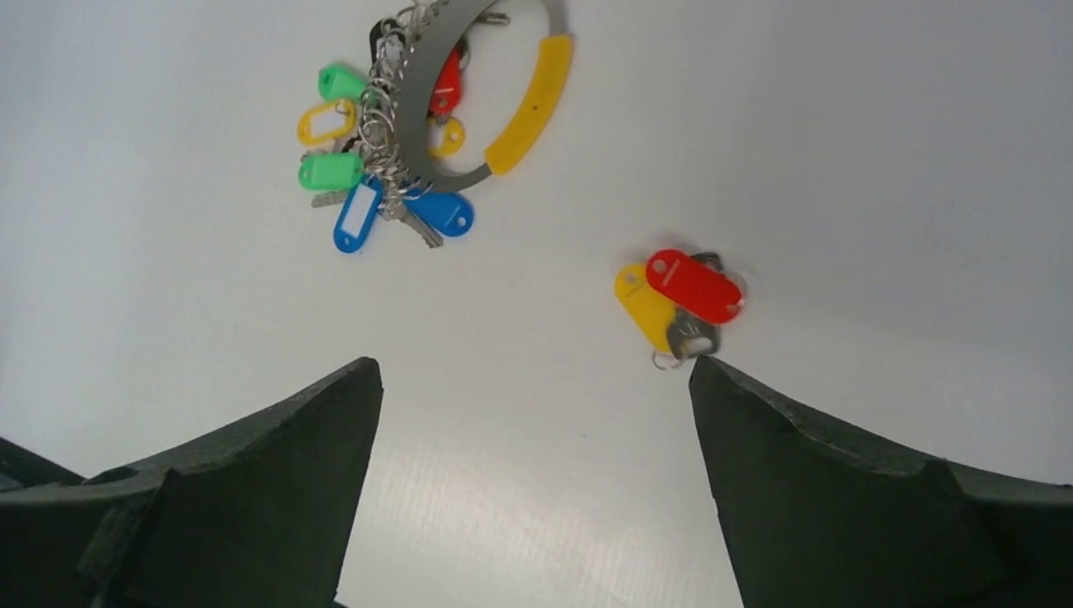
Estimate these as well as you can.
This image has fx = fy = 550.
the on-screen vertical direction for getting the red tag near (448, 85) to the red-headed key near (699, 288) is down
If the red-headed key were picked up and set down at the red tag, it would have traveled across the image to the left.
